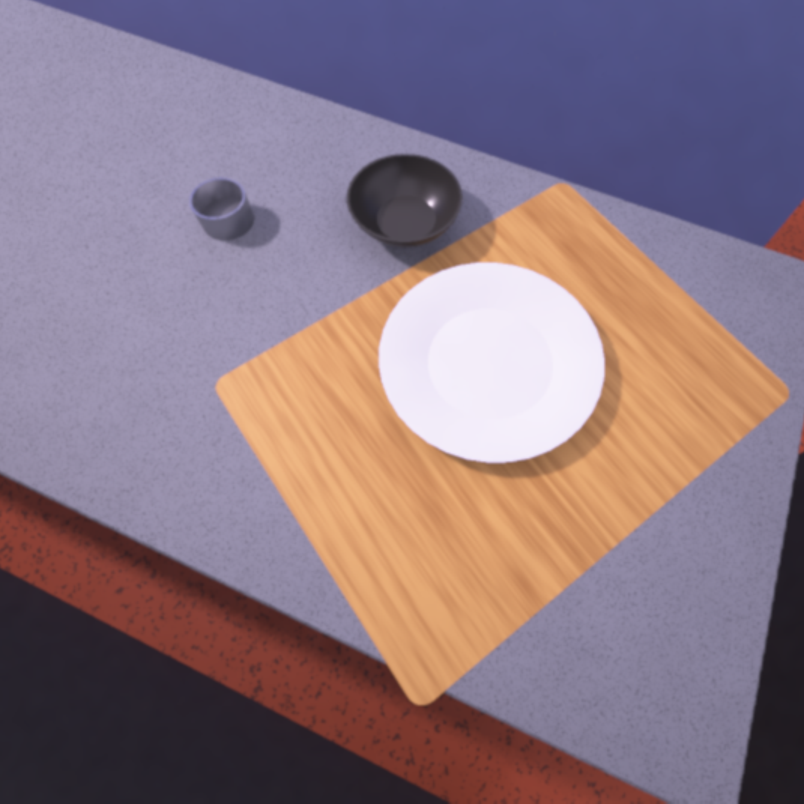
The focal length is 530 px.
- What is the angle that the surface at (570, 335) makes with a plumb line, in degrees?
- About 71 degrees
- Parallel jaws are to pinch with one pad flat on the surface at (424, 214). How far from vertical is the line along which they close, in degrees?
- About 0 degrees
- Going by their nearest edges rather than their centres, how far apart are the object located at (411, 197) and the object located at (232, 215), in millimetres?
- About 106 mm
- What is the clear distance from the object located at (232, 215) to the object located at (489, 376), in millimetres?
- About 197 mm
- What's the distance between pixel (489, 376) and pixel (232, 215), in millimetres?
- About 313 mm
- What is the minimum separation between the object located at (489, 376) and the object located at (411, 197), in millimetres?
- About 35 mm
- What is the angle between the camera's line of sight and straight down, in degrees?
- About 24 degrees
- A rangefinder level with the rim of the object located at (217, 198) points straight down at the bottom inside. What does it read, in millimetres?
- About 25 mm
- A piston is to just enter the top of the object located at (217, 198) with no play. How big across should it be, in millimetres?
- About 52 mm
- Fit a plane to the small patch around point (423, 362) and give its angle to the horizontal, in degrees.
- About 18 degrees
